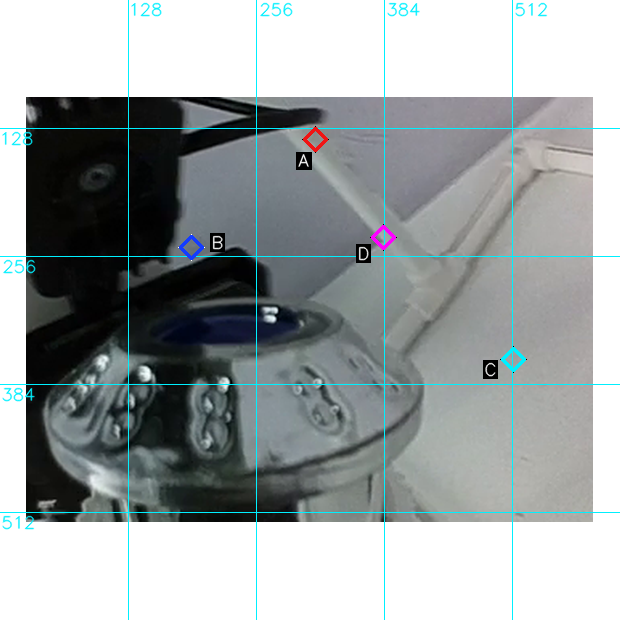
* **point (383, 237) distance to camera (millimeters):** 499
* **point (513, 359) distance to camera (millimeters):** 467
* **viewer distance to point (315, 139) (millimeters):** 424
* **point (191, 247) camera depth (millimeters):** 674
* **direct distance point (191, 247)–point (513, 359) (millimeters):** 404
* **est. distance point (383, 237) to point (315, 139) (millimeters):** 119
